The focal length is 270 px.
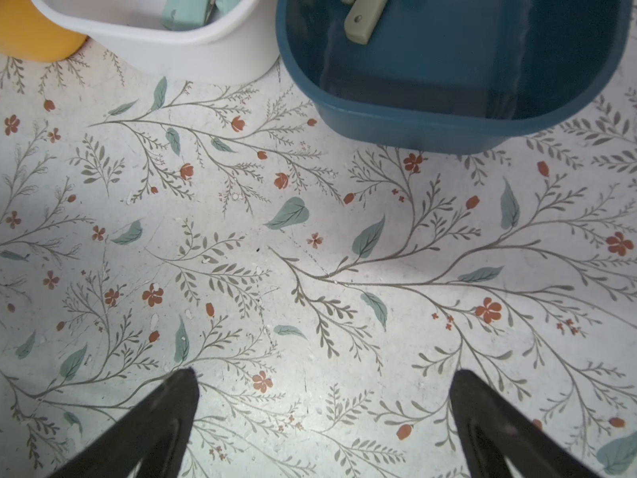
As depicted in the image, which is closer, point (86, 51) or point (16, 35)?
point (16, 35)

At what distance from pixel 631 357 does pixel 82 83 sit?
454 millimetres

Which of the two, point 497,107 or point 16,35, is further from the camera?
point 16,35

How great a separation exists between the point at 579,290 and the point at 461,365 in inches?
3.49

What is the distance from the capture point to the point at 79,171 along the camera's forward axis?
0.23 meters

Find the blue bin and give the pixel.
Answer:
(421,128)

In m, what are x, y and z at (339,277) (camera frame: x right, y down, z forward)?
(0.015, 0.026, 0.195)

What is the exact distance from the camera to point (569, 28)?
0.472ft

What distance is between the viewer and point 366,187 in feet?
0.64

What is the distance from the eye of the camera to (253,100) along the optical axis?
0.693ft

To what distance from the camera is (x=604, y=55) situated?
4.60 inches

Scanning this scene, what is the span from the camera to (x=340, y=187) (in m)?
0.20

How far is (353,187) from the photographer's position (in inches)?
7.74

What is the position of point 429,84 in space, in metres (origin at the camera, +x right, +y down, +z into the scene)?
(0.080, -0.103, 0.188)

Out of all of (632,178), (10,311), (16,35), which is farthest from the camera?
(10,311)

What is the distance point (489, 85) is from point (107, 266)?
0.32m

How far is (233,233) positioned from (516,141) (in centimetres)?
21.3

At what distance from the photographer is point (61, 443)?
218 mm
